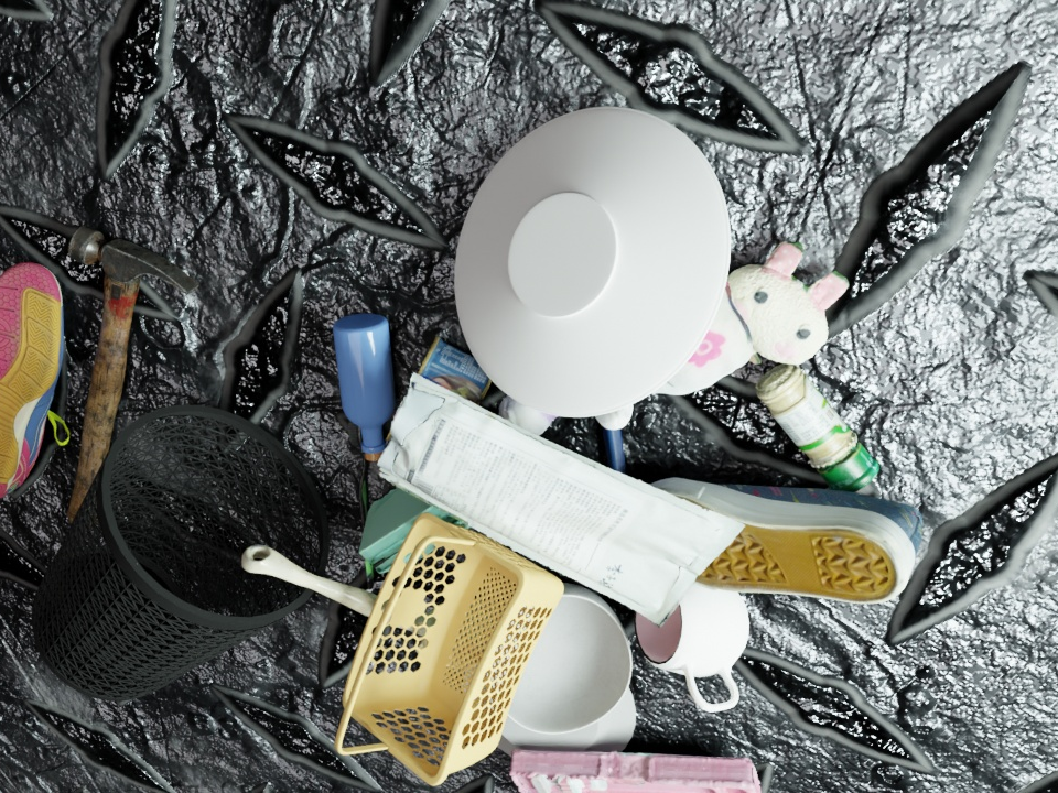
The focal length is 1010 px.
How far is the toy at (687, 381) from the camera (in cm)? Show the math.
Edges: (523, 428), (743, 320)
Actual size across the line of sight ≈ 18.9 cm
Size in pixels = √((743 − 523)² + (428 − 320)²) = 245 px
Distance from the camera = focal length × actual size / size in pixels = 1010 × 18.9 / 245 = 77.9 cm
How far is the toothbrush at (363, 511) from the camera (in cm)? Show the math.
Edges: (356, 426), (363, 587)
Actual size across the line of sight ≈ 15.4 cm
Size in pixels = √((363 − 356)² + (587 − 426)²) = 161 px
Distance from the camera = focal length × actual size / size in pixels = 1010 × 15.4 / 161 = 96.6 cm
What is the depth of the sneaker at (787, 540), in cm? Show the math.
Edges: (657, 487), (916, 510)
Actual size across the line of sight ≈ 20.5 cm
Size in pixels = √((916 − 657)² + (510 − 487)²) = 260 px
Distance from the camera = focal length × actual size / size in pixels = 1010 × 20.5 / 260 = 79.6 cm
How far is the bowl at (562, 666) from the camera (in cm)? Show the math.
Edges: (569, 584), (569, 748)
Actual size across the line of sight ≈ 14.9 cm
Size in pixels = 748 − 584 = 164 px
Distance from the camera = focal length × actual size / size in pixels = 1010 × 14.9 / 164 = 91.8 cm
